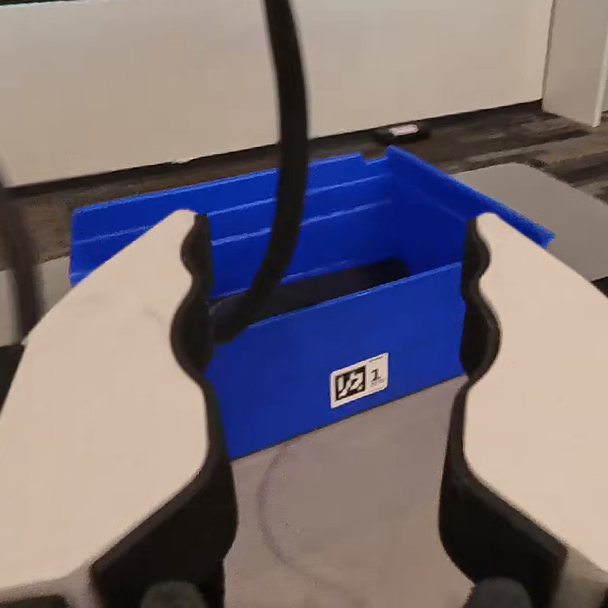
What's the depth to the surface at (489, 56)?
Roughly 3.23 m.
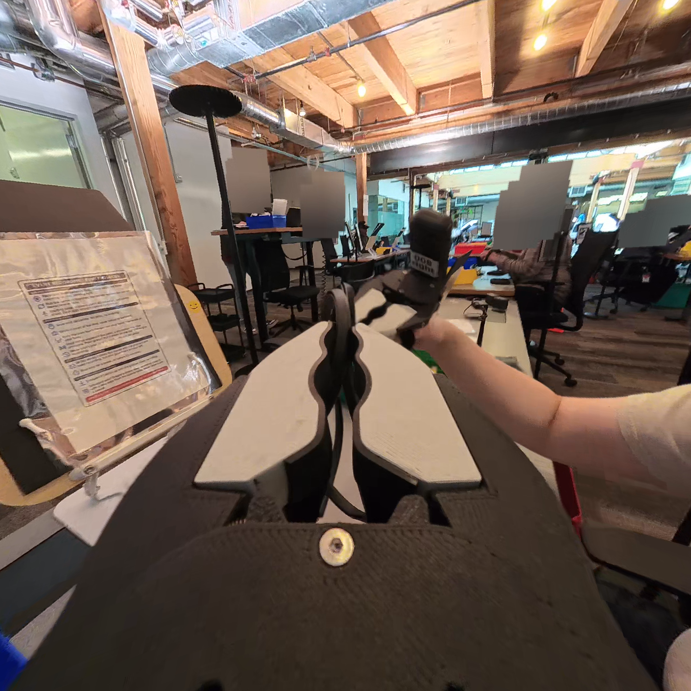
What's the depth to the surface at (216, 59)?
Roughly 2.56 m.
